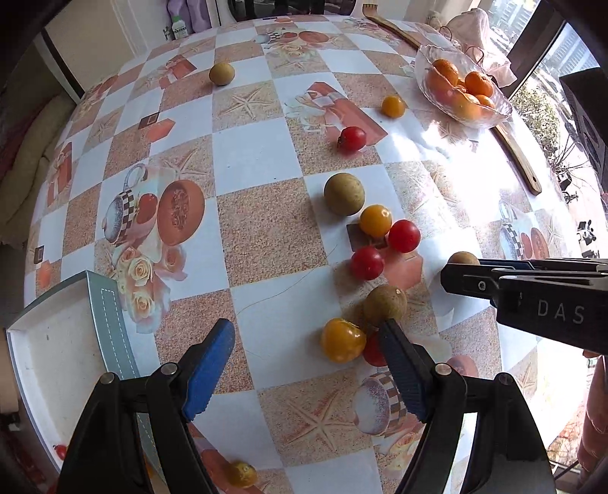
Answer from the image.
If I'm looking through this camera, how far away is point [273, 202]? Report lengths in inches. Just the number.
6.1
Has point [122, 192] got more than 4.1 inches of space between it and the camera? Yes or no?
yes
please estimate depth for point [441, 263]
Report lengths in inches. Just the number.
5.9
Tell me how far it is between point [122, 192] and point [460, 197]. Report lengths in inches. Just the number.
11.6
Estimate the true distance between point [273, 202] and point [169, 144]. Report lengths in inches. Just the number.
4.7
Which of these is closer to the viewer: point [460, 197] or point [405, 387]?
point [405, 387]
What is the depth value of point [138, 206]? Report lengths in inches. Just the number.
6.0
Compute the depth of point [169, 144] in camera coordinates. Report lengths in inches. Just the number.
6.5
